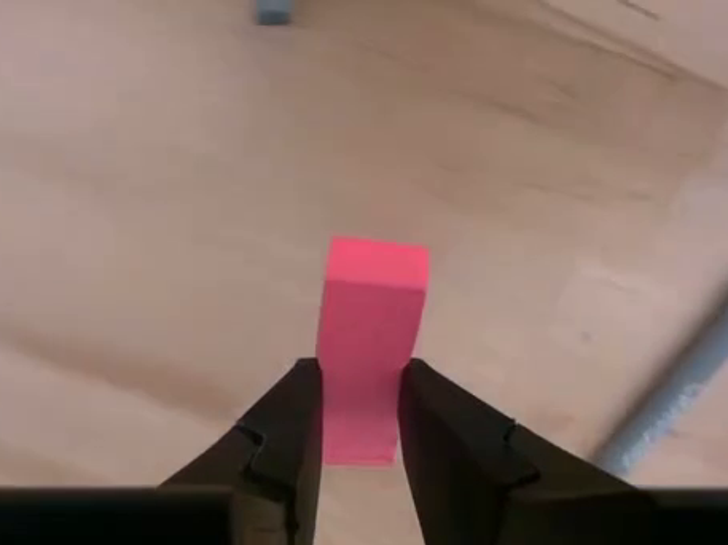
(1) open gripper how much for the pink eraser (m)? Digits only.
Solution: 0.018
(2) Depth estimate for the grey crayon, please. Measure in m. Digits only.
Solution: 0.140
